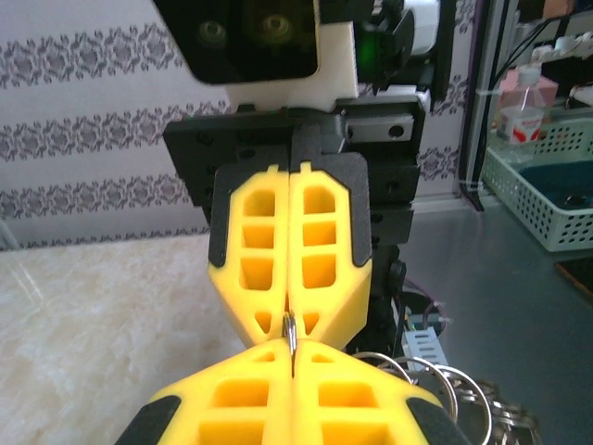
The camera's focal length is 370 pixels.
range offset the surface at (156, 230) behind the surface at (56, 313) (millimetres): 227
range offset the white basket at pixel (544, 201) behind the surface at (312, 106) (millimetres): 404
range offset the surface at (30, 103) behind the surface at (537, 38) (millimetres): 93
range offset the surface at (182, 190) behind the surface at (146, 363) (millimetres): 271
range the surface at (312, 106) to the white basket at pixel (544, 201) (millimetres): 556
